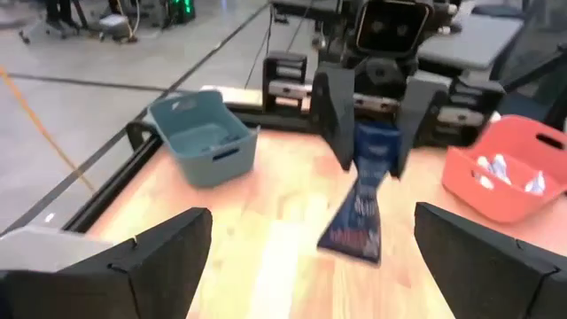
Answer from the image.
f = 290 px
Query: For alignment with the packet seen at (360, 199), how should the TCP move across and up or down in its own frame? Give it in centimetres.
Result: Right: 3.5cm and down: 2.7cm
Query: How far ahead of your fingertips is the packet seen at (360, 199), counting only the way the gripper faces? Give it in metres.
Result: Approximately 0.062m
